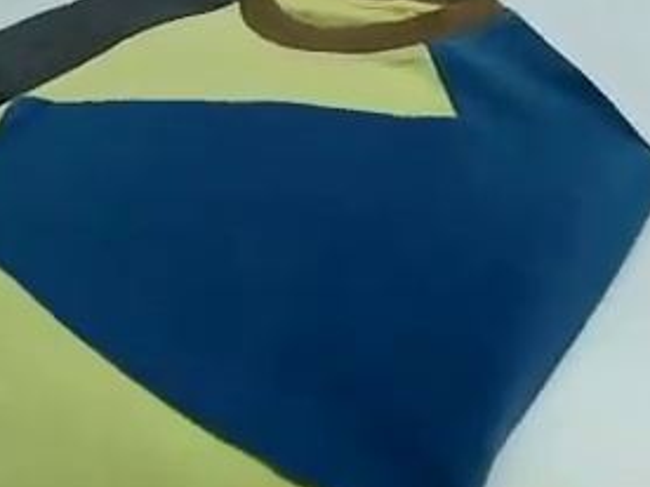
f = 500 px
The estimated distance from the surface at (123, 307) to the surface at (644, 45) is 25 cm.
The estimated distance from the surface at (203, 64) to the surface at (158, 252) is 10 cm.
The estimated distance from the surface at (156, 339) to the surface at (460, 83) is 15 cm.
